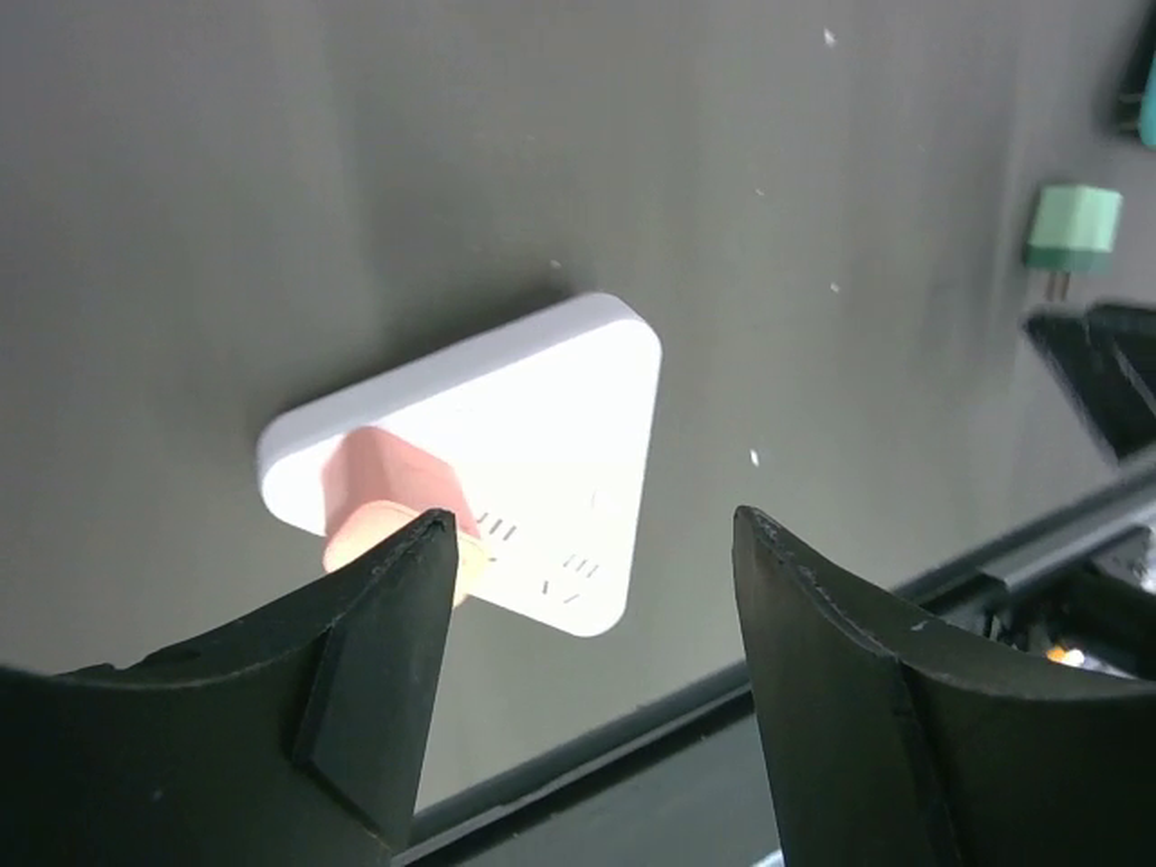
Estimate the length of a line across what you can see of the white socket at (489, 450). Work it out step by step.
Actual size ~ 12.5 cm
Edges: (279, 419), (644, 473)
Apparent size = sqrt((644 - 279)**2 + (473 - 419)**2) = 369 px
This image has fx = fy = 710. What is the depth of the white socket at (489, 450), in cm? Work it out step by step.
Distance from the camera = focal length * actual size / apparent size = 710 * 12.5 / 369 = 24.1 cm
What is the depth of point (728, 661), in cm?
38.0
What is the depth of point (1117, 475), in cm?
53.0
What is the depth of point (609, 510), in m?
0.26
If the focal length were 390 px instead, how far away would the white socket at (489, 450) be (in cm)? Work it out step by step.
Distance from the camera = focal length * actual size / apparent size = 390 * 12.5 / 369 = 13.2 cm
